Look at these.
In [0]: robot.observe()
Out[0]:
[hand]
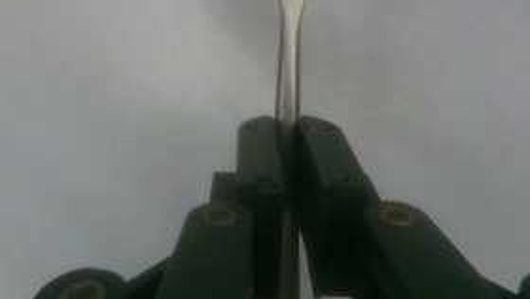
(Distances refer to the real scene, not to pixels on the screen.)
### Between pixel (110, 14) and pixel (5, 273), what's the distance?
10.1cm.

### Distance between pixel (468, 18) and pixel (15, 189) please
17.1cm.

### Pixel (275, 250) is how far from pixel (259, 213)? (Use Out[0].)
0.7cm.

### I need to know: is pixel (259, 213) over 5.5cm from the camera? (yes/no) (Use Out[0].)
Yes.

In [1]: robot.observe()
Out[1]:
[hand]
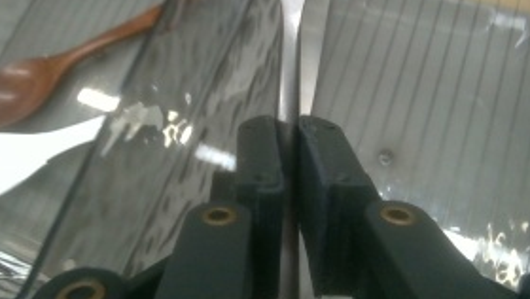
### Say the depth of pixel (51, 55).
24.7cm.

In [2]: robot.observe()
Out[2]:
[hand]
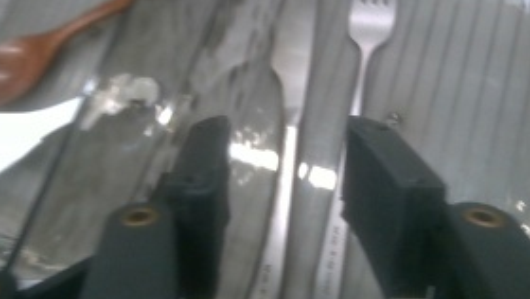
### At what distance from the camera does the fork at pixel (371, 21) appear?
22.2cm.

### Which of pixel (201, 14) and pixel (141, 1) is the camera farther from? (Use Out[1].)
Pixel (141, 1).

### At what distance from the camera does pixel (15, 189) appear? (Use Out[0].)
14.6cm.

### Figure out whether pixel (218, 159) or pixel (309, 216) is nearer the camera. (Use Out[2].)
Pixel (218, 159).

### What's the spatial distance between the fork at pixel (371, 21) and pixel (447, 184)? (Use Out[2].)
9.3cm.

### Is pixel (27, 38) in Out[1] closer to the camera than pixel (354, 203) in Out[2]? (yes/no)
No.

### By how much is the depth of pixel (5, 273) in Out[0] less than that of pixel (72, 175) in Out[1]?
9.1cm.

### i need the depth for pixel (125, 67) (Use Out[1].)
25.4cm.

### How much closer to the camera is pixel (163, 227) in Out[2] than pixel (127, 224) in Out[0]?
7.8cm.

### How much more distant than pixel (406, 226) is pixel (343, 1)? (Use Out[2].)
15.4cm.

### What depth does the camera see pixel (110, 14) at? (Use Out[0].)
14.1cm.

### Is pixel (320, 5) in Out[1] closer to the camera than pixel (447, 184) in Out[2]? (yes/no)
No.

